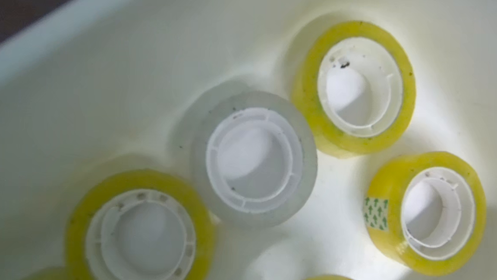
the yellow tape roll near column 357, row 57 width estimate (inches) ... 2
